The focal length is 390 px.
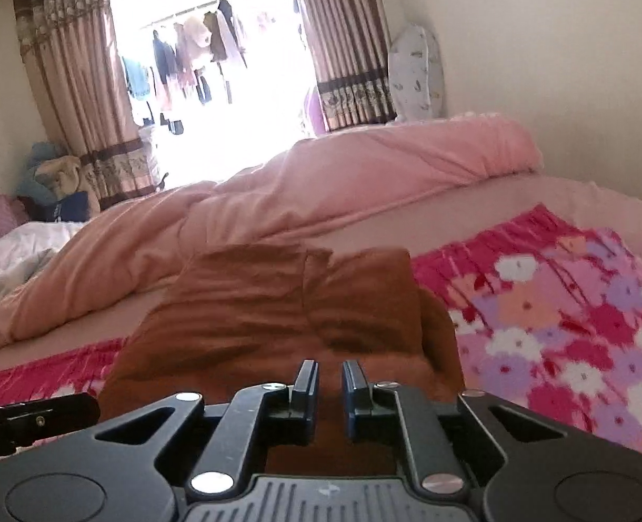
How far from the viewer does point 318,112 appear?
2393 millimetres

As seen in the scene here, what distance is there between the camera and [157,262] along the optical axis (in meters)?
0.74

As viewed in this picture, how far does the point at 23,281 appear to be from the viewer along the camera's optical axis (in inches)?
30.61

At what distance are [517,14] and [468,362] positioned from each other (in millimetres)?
1565

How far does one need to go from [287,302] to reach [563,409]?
219 millimetres

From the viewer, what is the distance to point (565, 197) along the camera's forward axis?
577mm

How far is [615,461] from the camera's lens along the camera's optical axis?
0.162 feet

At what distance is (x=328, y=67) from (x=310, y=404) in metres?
2.46

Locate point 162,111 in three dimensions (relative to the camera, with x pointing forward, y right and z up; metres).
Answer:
(2.733, -1.236, 1.170)

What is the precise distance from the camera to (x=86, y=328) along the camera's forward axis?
0.65 meters

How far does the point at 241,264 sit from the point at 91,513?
12.01 inches

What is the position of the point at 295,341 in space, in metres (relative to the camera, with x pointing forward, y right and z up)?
(0.251, -0.017, -0.052)

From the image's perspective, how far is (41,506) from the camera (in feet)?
0.13

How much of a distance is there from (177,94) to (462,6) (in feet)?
7.13

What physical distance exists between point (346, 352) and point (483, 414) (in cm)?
16.7

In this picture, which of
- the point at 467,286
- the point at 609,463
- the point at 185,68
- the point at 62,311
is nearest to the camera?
the point at 609,463

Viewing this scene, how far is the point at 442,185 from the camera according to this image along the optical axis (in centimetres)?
76.1

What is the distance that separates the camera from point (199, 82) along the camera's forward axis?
2.76m

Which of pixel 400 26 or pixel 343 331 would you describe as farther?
pixel 400 26

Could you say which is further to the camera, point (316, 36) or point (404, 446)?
point (316, 36)

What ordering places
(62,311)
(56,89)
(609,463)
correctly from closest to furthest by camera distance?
(609,463), (62,311), (56,89)

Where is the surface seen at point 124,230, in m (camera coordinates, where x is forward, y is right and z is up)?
(0.737, -0.404, 0.066)

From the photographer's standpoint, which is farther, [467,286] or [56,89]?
[56,89]
